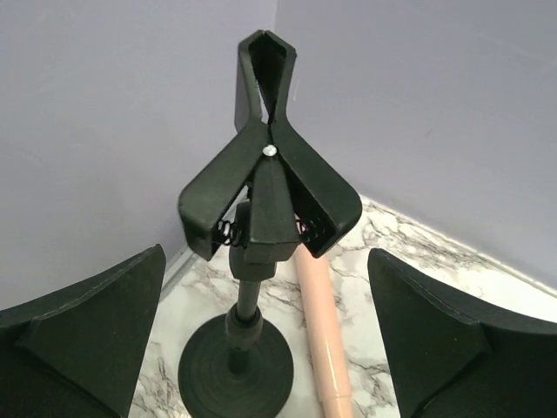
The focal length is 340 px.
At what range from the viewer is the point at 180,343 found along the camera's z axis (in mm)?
339

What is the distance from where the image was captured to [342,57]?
1.260 feet

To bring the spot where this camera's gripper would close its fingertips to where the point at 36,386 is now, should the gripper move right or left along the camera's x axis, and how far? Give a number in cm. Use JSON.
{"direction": "left", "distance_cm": 4.5}

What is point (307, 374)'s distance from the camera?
1.109ft

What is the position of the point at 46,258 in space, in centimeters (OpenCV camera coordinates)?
(-17.0, 3.3, 24.5)

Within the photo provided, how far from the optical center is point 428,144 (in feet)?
1.322

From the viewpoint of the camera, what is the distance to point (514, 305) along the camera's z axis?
41.9 centimetres

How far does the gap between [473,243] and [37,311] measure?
0.503 meters

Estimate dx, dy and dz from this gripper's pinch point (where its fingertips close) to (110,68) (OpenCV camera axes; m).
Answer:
(-0.105, -0.113, 0.071)

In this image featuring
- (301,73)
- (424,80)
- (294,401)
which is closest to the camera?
(294,401)

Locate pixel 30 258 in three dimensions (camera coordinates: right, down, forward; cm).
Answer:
(-17.3, 3.1, 23.2)

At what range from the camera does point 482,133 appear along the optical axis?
0.364 metres

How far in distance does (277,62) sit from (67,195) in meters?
0.197

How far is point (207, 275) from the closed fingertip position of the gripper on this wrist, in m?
0.255

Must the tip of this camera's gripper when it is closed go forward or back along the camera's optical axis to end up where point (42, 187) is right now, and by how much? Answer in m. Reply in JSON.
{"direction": "forward", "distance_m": 0.066}

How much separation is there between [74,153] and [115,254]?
0.395ft

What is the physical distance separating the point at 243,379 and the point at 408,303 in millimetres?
256

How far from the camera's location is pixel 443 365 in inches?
3.22

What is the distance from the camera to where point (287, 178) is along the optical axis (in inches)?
4.02

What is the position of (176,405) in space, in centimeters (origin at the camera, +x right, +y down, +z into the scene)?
(-9.5, 17.4, 30.6)

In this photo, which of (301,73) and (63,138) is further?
(301,73)

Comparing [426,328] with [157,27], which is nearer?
[426,328]

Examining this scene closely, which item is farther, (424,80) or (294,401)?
(424,80)

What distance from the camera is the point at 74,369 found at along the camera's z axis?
84 mm

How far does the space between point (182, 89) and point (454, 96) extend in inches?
10.73

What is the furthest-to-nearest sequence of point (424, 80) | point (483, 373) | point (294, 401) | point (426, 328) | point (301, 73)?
point (301, 73), point (424, 80), point (294, 401), point (426, 328), point (483, 373)

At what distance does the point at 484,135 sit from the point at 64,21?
0.382 m
